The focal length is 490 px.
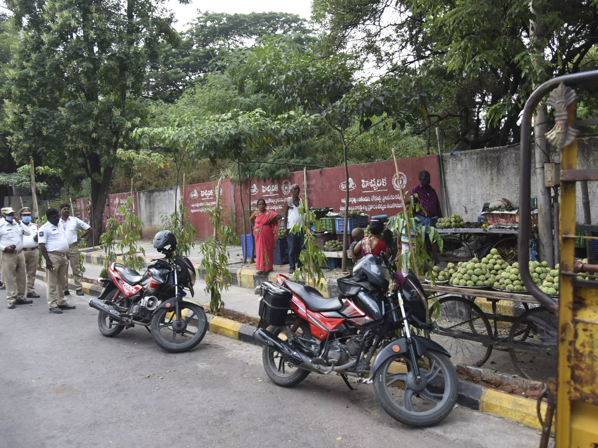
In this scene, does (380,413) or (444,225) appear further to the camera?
(444,225)

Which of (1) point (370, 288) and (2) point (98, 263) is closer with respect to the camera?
(1) point (370, 288)

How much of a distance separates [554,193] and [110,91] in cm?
1498

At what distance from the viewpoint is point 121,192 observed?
23.3 meters

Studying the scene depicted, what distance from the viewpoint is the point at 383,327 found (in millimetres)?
4015

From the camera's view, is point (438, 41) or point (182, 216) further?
point (438, 41)

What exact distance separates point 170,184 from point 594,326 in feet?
68.6

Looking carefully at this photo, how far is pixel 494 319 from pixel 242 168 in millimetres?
9975

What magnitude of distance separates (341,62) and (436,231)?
472cm

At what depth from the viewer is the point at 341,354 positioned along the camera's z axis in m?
4.14

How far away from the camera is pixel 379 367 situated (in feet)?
12.3

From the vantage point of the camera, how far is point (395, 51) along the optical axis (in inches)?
527

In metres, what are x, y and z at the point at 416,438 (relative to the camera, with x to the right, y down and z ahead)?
(0.86, 1.56, 3.52)

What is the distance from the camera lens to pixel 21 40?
55.7ft

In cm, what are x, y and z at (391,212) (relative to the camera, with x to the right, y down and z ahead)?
(201, -26, 1050)

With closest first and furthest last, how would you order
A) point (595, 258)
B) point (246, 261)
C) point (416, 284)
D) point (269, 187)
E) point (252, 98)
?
point (416, 284), point (595, 258), point (246, 261), point (269, 187), point (252, 98)

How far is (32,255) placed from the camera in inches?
406

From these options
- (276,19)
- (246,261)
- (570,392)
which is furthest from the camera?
(276,19)

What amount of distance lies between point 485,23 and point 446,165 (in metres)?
3.08

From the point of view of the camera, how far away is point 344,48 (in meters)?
13.6

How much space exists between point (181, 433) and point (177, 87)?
2959 cm

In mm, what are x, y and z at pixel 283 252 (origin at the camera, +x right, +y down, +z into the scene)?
(-329, 617, 10634)

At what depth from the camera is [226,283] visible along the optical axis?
7471 millimetres
